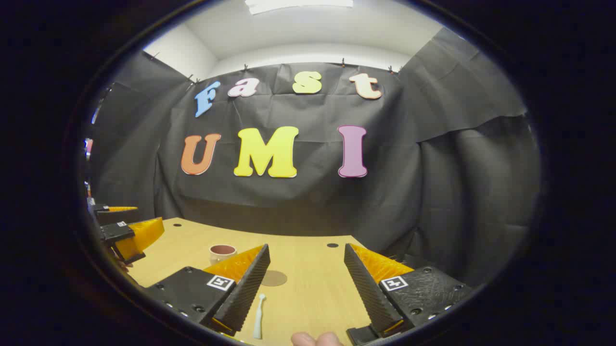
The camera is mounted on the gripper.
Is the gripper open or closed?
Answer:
The gripper is open.
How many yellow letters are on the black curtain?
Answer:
There are two yellow letters on the curtain.
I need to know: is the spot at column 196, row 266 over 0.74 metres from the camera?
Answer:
No
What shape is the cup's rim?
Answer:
The cup's rim is round.
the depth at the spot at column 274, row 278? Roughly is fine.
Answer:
0.36 metres
